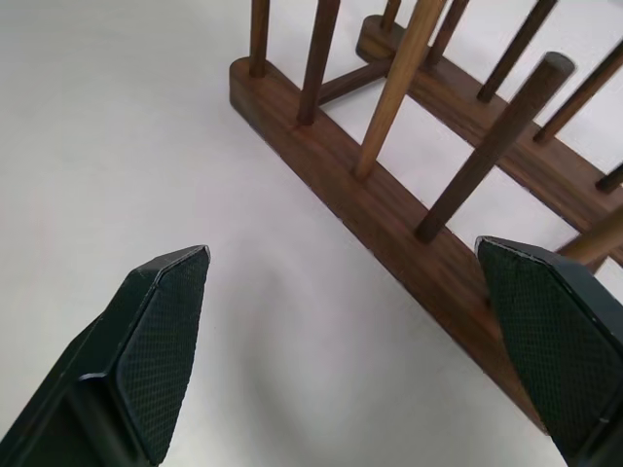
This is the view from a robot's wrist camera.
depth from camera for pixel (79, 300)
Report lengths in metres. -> 0.138 metres.
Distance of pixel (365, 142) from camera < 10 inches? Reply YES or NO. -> YES.
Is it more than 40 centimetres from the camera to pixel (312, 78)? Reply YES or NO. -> NO.
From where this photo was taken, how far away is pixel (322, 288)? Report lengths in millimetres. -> 160 millimetres.
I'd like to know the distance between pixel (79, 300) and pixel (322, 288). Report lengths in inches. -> 3.6 inches.
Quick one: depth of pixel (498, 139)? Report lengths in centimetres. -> 11.4 centimetres.
